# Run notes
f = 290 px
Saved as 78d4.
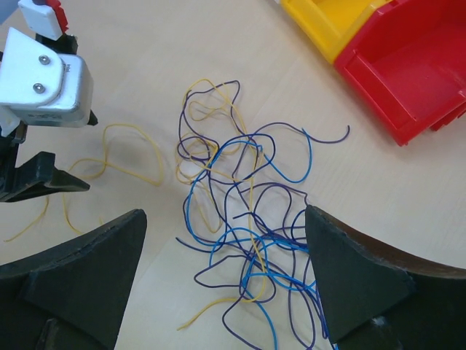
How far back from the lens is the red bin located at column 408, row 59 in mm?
Approx. 336 mm.
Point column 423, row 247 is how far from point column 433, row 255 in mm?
Approx. 11 mm.
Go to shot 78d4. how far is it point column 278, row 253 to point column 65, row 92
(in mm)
Approx. 230 mm.
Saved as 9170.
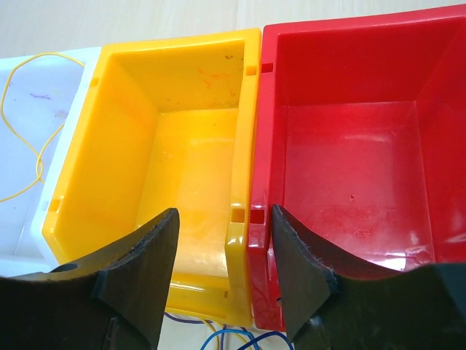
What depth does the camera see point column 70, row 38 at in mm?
Approx. 361 mm.
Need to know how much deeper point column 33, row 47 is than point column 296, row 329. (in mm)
Approx. 286 mm.
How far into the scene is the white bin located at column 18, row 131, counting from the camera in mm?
Approx. 285 mm.
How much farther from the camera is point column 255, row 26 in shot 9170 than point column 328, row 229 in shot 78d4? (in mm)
181 mm.
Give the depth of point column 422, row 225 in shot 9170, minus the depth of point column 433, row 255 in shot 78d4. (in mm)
-74 mm.
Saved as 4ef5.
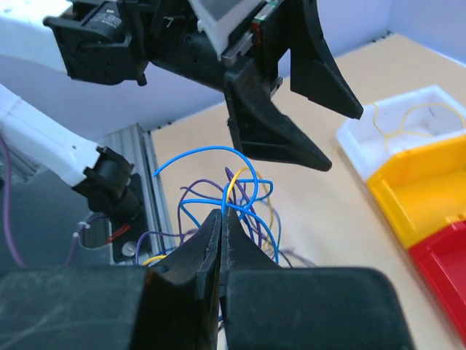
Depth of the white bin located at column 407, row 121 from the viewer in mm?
Approx. 525 mm.
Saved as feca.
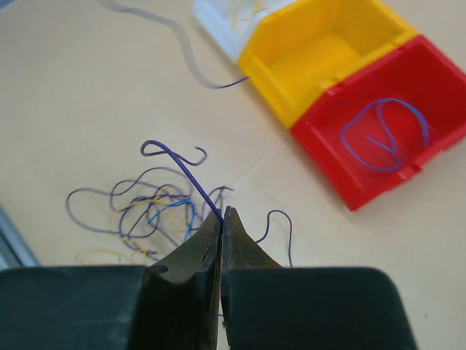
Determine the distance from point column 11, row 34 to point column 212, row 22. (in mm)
Approx. 337 mm.
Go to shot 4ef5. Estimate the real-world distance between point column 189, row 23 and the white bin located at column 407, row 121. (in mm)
Approx. 454 mm.
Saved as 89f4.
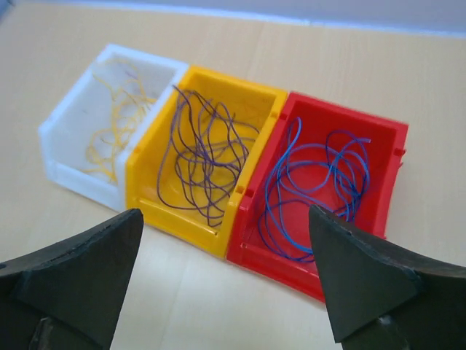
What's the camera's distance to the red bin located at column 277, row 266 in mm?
Approx. 266 mm.
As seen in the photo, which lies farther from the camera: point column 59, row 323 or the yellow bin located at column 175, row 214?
The yellow bin located at column 175, row 214.
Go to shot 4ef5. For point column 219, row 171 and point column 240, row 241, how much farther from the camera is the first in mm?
Approx. 491 mm.
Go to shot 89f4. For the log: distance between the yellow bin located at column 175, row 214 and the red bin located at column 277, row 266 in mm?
Approx. 112 mm.
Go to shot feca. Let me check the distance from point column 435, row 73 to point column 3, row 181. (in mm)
Approx. 553 mm.
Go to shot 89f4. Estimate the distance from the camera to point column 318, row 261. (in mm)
Approx. 133 mm.
